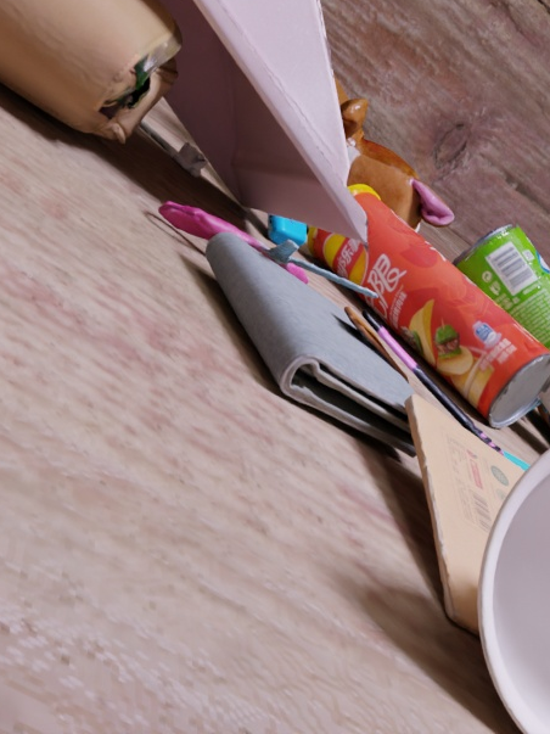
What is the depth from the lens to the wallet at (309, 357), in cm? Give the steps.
Edge pixels: (215, 235), (410, 455)
Actual span parallel to the image plane ~ 14.9 cm
Span in the image = sqrt((410 - 215)**2 + (455 - 235)**2) = 294 px
Focal length ~ 1120 px
Depth = focal length * actual span / span in the image = 1120 * 14.9 / 294 = 56.8 cm
